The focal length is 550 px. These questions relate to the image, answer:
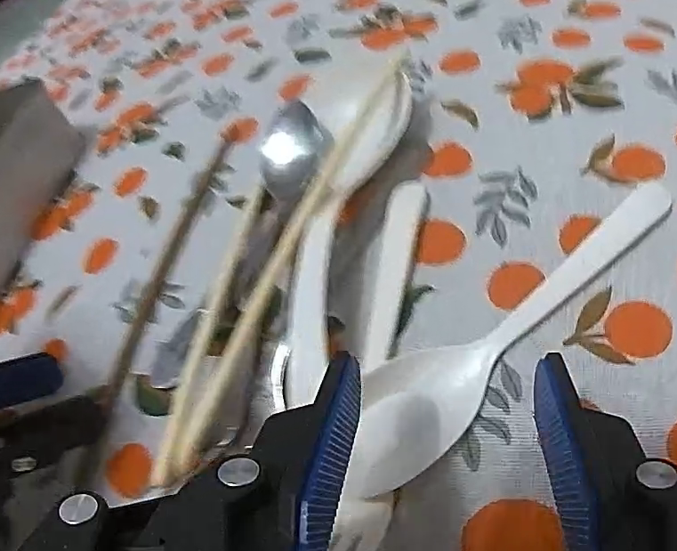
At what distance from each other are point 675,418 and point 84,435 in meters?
0.20

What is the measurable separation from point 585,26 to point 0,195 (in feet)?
1.09

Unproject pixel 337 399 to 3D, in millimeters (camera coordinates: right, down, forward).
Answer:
(-1, 24, 105)

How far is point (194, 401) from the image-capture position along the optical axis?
0.580ft

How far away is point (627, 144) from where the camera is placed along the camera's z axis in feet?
0.65

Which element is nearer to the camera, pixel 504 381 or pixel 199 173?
pixel 504 381

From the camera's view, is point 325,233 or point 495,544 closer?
point 495,544

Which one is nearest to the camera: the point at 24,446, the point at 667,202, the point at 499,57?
the point at 24,446

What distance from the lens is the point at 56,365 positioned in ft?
0.69

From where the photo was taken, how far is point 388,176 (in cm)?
22.4

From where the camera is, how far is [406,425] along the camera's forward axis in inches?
6.32

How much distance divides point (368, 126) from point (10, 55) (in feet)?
1.87

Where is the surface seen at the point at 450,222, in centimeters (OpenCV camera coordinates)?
(4.2, -2.0, 20.1)

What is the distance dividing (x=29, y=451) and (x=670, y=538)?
175 millimetres

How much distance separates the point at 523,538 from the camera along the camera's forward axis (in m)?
0.13

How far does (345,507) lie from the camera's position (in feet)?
0.49

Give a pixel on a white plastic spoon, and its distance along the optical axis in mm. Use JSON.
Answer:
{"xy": [522, 320], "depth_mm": 168}

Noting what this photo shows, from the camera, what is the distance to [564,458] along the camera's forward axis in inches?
3.34
